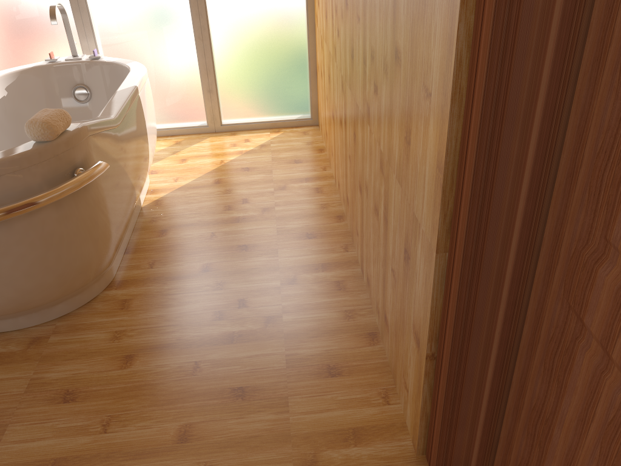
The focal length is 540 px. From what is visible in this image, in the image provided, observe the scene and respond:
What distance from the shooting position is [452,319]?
1116mm

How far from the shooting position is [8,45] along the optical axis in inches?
128

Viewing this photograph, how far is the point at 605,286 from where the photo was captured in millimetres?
790

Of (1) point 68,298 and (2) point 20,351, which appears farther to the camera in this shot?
(1) point 68,298

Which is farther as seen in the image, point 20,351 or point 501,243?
point 20,351

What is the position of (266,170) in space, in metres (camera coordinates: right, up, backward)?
(-0.25, 0.35, -3.06)

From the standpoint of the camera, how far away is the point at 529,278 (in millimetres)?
1026

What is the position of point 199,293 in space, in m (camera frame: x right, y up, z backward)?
(-0.43, -0.24, -2.11)

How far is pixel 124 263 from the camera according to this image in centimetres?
231

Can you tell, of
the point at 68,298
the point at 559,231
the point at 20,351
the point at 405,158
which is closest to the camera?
the point at 559,231

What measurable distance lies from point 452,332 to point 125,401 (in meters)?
1.06

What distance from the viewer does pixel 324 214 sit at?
260 cm

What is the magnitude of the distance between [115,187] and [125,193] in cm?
14

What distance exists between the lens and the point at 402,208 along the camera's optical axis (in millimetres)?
1377

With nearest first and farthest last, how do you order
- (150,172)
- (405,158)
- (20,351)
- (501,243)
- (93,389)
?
(501,243)
(405,158)
(93,389)
(20,351)
(150,172)

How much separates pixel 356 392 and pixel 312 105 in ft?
7.72

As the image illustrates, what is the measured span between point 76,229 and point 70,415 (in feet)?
1.97

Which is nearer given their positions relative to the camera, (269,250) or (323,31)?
(269,250)

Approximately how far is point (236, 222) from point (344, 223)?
1.69 ft

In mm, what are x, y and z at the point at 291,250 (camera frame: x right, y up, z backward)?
(-83, -75, -2343)

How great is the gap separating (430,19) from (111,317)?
1.56 meters

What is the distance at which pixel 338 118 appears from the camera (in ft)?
8.31

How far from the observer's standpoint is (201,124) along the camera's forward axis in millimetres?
3608
